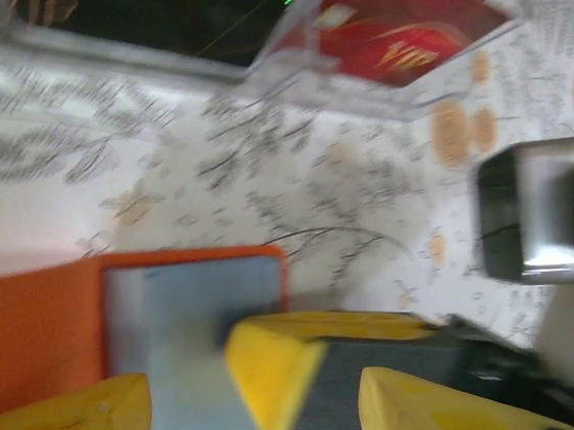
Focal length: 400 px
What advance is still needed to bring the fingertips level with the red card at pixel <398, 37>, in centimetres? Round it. 10
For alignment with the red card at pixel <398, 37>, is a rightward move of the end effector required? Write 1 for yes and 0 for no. 1
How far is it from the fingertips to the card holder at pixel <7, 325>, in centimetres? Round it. 7
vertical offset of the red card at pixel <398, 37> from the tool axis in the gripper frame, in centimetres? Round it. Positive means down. -8
